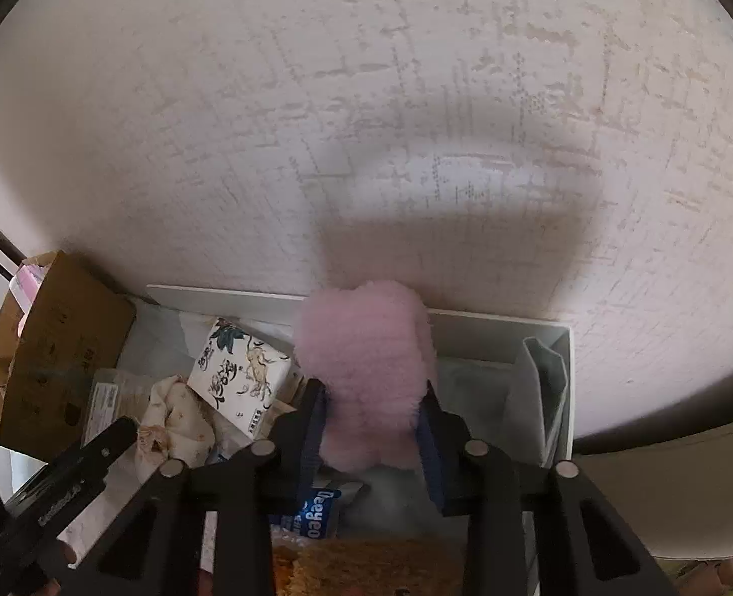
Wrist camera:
the spot at [224, 321] camera distance - 16.9 cm.
farther from lens, the spot at [236, 461] or the spot at [387, 506] - The spot at [387, 506].
proximity winner the spot at [426, 524] vs the spot at [396, 149] - The spot at [396, 149].
the spot at [313, 455] distance from viewpoint - 8.4 cm.
